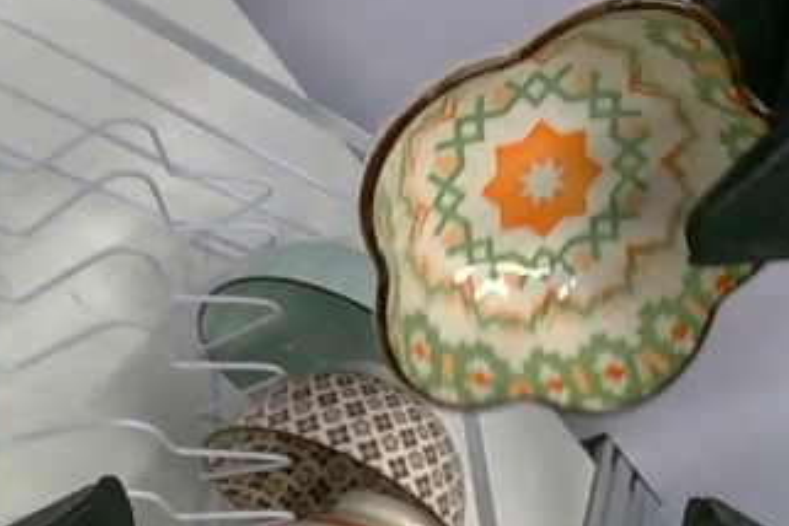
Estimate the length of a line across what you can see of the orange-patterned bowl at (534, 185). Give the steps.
Physical span ≈ 8.7 cm
Edge pixels: (556, 407), (570, 17)
Span in the image = √((570 − 556)² + (407 − 17)²) = 390 px
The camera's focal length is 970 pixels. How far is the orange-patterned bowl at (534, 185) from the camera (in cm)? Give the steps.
Depth = focal length × physical span ÷ span in the image = 970 × 8.7 ÷ 390 = 21.6 cm
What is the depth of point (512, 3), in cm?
60.7
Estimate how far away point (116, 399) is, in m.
0.433
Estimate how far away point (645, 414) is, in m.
0.787
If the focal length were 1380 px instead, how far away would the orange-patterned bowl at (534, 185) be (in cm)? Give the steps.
Depth = focal length × physical span ÷ span in the image = 1380 × 8.7 ÷ 390 = 30.8 cm
